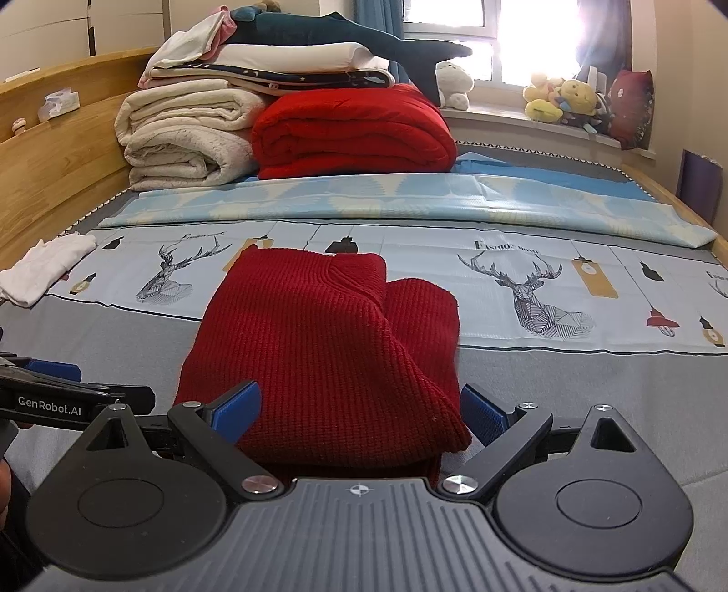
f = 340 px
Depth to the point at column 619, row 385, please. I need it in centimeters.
32
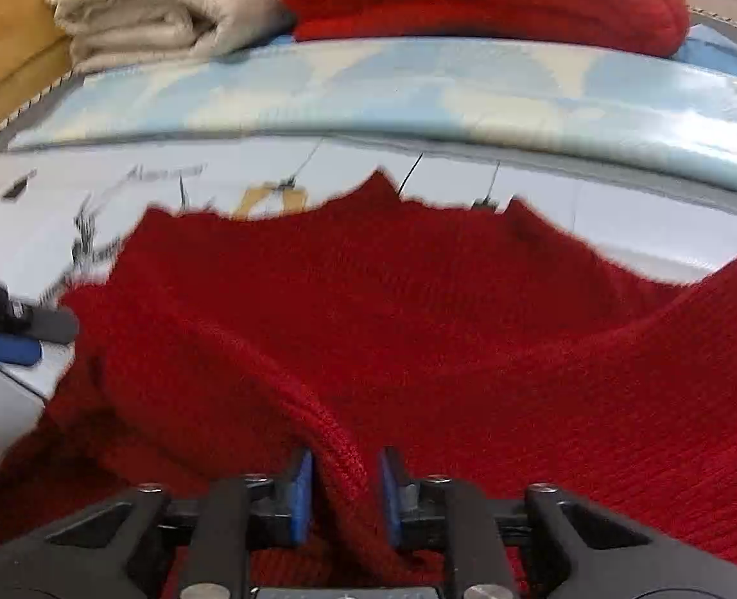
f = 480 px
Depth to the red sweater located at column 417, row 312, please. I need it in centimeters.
28
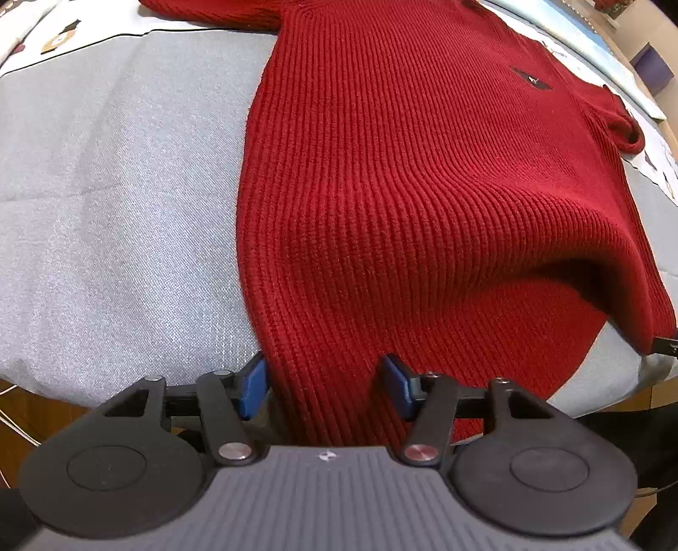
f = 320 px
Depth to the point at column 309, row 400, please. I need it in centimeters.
13
